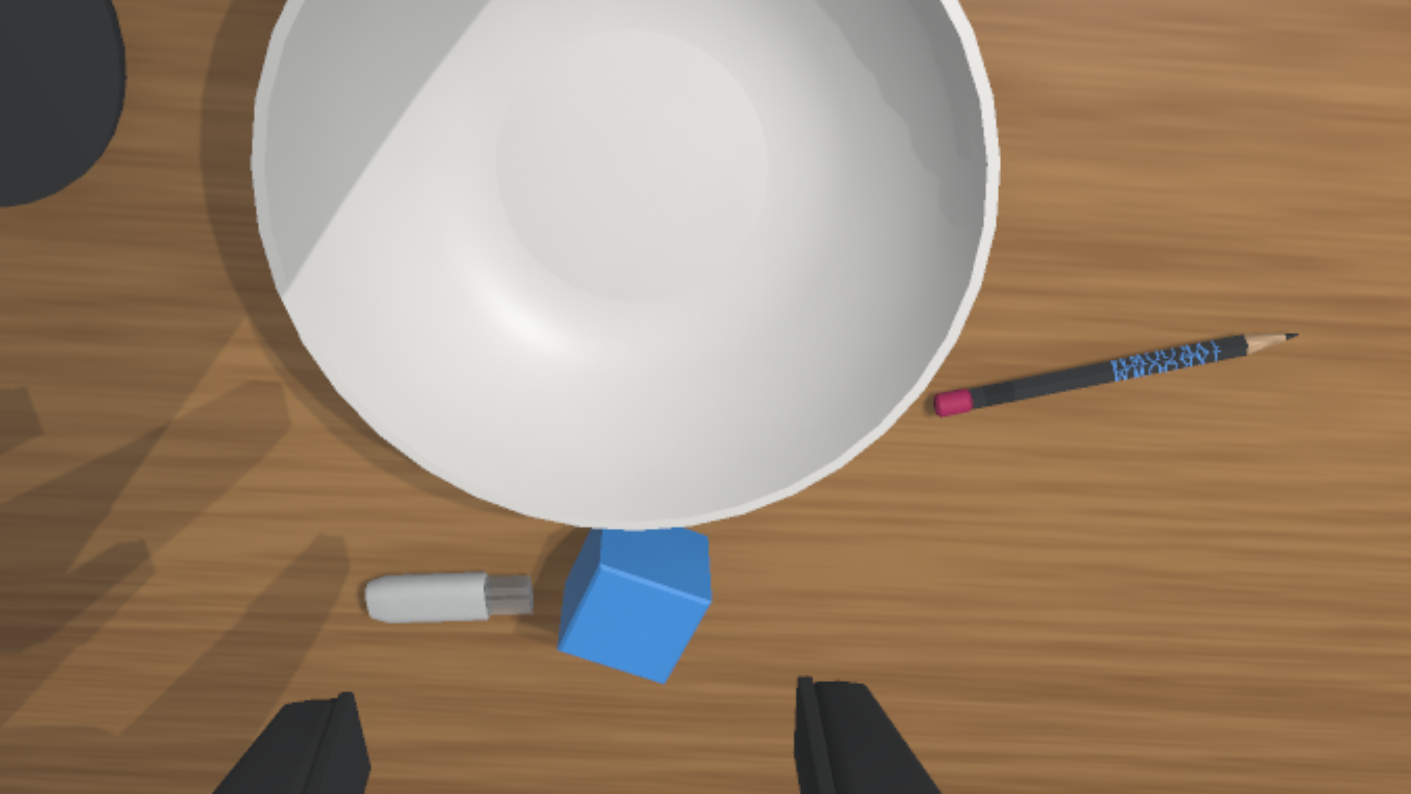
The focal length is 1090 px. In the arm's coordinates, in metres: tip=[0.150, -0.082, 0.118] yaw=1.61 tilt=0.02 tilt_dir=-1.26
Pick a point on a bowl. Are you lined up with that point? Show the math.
Bowl: at (626, 194)
Spot straight below the gripper: (628, 172)
Offset right in the picture: about -0.001 m
Offset up in the picture: about -0.006 m
Picture right, in the arm's axes = (cos(yaw), sin(yaw)) = (cos(1.61), sin(1.61)) = (-0.039, 0.999)
Picture up, in the arm's axes = (-sin(yaw), cos(yaw)) = (-0.999, -0.039)
Move = offset right * picture right + offset up * picture up = -0.001 * (-0.039, 0.999) + (-0.006) * (-0.999, -0.039) = (0.006, -0.001) m
New position = tip + move = (0.150, -0.082) + (0.006, -0.001) = (0.156, -0.083) m
Distance to move = sqrt(0.006^2 + (-0.001)^2) = 0.006 m
Lined up (within 0.02 m)? 0.006 < 0.02, so yes
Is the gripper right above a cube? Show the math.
Cube: at (636, 599)
Spot straight below the gripper: (628, 172)
Offset right in the picture: about -0.003 m
Offset up in the picture: about -0.122 m
Picture right, in the arm's axes = (cos(yaw), sin(yaw)) = (cos(1.61), sin(1.61)) = (-0.039, 0.999)
Picture up, in the arm's axes = (-sin(yaw), cos(yaw)) = (-0.999, -0.039)
Move = offset right * picture right + offset up * picture up = -0.003 * (-0.039, 0.999) + (-0.122) * (-0.999, -0.039) = (0.122, 0.002) m
New position = tip + move = (0.150, -0.082) + (0.122, 0.002) = (0.272, -0.080) m
Distance to move = sqrt(0.122^2 + 0.002^2) = 0.122 m
Lined up (within 0.02 m)? 0.122 >= 0.02, so no
